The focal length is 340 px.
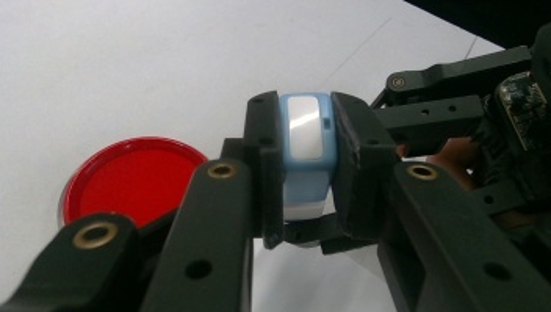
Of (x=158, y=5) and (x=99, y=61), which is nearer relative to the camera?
(x=99, y=61)

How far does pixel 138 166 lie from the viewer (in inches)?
7.26

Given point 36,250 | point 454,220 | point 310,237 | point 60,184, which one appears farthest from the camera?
point 60,184

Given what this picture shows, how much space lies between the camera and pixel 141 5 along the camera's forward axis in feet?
0.962

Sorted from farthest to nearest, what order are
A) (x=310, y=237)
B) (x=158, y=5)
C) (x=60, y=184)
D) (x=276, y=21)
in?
1. (x=276, y=21)
2. (x=158, y=5)
3. (x=60, y=184)
4. (x=310, y=237)

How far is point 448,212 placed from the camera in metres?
0.064

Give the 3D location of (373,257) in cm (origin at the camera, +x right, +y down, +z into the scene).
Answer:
(5.6, 5.8, 19.4)

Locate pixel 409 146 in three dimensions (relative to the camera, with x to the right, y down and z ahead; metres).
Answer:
(0.059, -0.004, 0.148)

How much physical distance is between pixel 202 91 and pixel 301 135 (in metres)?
0.164

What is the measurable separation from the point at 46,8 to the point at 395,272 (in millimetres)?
311

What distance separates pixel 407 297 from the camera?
7.1 cm

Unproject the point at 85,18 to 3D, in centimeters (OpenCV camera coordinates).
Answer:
(-14.9, -10.8, 26.6)

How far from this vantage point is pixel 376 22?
36.7 cm

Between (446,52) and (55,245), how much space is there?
397 millimetres

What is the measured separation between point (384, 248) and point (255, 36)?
25.7cm

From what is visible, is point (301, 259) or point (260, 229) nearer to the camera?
point (260, 229)

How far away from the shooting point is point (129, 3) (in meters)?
0.291

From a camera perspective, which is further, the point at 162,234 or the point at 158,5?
the point at 158,5

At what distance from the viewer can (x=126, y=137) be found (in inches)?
8.22

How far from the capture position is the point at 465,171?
0.553 feet

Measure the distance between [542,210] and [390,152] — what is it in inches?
3.05

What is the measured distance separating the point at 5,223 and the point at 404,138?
0.190m

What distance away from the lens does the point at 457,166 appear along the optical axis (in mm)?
170
